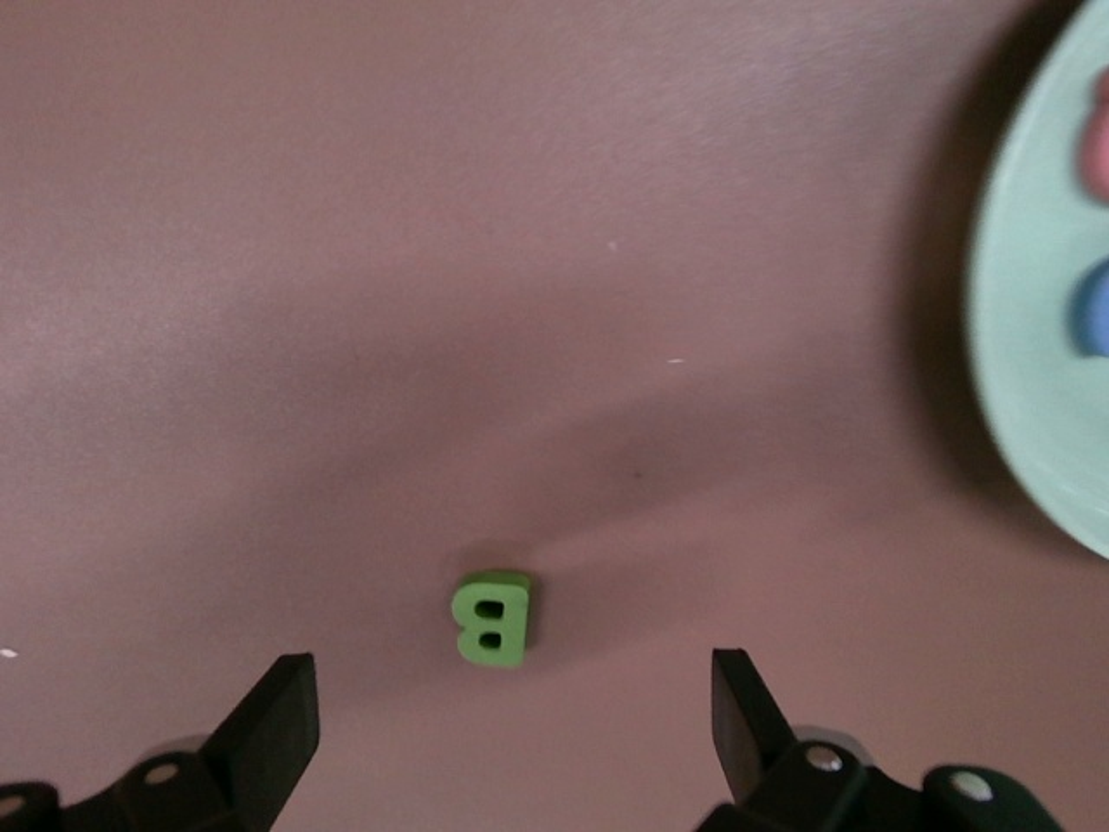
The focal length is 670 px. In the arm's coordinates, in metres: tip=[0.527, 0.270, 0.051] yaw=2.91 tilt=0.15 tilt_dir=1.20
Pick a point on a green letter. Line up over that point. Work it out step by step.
Green letter: at (491, 598)
Going straight down, the gripper lands at: (527, 554)
Error right in the image ≈ -0.011 m
Error up in the image ≈ -0.012 m
Image right, in the arm's axes = (cos(yaw), sin(yaw)) = (cos(2.91), sin(2.91)) = (-0.973, 0.230)
Image up, in the arm's axes = (-sin(yaw), cos(yaw)) = (-0.230, -0.973)
Move = error right · image right + error up · image up = -0.011 · (-0.973, 0.230) + (-0.012) · (-0.230, -0.973) = (0.013, 0.009) m
New position = tip + move = (0.527, 0.270) + (0.013, 0.009) = (0.540, 0.279) m
Length of the move = √(0.013² + 0.009²) = 0.016 m
Lined up before the move (within 0.02 m)? 0.016 < 0.02, so yes
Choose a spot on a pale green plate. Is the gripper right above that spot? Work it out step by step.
Pale green plate: at (1042, 229)
Going straight down, the gripper lands at: (527, 554)
Error right in the image ≈ 0.148 m
Error up in the image ≈ 0.102 m
Image right, in the arm's axes = (cos(yaw), sin(yaw)) = (cos(2.91), sin(2.91)) = (-0.973, 0.230)
Image up, in the arm's axes = (-sin(yaw), cos(yaw)) = (-0.230, -0.973)
Move = error right · image right + error up · image up = 0.148 · (-0.973, 0.230) + 0.102 · (-0.230, -0.973) = (-0.167, -0.065) m
New position = tip + move = (0.527, 0.270) + (-0.167, -0.065) = (0.360, 0.205) m
Length of the move = √((-0.167)² + (-0.065)²) = 0.179 m
Lined up (within 0.02 m)? 0.179 ≥ 0.02, so no
